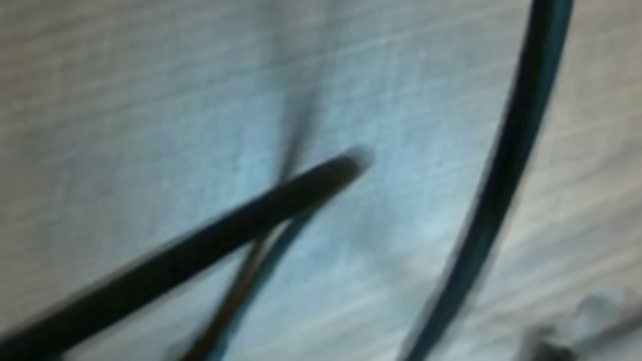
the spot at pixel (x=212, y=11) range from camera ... 14 centimeters
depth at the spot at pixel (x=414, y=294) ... 19 centimeters
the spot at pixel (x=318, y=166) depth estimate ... 16 centimeters
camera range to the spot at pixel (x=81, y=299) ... 17 centimeters
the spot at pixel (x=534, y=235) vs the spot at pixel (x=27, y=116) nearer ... The spot at pixel (x=27, y=116)
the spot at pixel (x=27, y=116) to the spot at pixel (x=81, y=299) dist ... 5 centimeters
